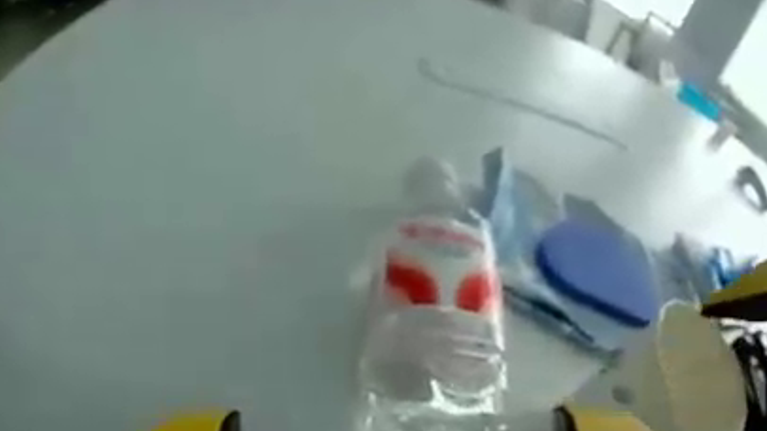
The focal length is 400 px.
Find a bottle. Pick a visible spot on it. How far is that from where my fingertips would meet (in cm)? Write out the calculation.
Where the fingertips would meet: pixel (378, 398), depth ≈ 12.4 cm
Bottle: pixel (433, 369), depth ≈ 12.7 cm
Ahead = object depth - fingertip depth = 12.7 - 12.4 = 0.3 cm
Right of the fingertips ≈ 1.8 cm
Down from the fingertips ≈ -0.9 cm
Total distance = √(ahead² + right² + down²) = √(0.3² + 1.8² + (-0.9)²) = 2.0 cm
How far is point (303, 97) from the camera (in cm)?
30.8
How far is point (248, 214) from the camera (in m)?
0.21
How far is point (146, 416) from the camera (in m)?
0.13
